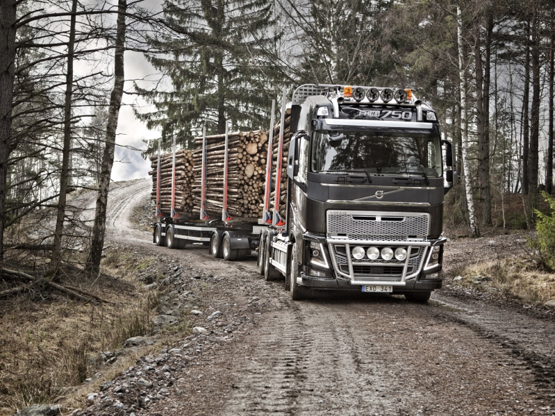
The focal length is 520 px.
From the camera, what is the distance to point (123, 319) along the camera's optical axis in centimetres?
840

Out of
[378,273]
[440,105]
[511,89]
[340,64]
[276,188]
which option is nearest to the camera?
[378,273]

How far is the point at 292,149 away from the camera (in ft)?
29.3

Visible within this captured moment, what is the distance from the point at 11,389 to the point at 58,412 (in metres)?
1.91

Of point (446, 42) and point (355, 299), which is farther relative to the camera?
point (446, 42)

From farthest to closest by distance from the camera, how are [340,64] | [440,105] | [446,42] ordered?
[440,105]
[446,42]
[340,64]

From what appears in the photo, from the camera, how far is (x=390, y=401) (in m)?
4.06

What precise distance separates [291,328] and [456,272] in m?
7.10

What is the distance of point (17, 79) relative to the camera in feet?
33.9

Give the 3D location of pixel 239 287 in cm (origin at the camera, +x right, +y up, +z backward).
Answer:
(-79, -163, -1076)

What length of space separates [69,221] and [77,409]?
629 cm

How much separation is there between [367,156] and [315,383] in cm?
450

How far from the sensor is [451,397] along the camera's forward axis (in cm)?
414

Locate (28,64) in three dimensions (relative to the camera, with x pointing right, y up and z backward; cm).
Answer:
(-459, 264, -965)

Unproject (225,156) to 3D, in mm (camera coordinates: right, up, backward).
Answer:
(-1576, 1556, -15835)

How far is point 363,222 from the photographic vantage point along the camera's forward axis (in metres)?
8.04

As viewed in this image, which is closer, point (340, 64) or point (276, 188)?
point (276, 188)

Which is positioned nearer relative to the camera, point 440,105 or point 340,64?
point 340,64

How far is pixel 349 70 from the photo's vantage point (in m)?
18.3

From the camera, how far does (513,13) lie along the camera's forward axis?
517 inches

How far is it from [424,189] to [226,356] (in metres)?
4.22

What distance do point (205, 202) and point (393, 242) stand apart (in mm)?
10227

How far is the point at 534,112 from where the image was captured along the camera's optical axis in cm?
2393
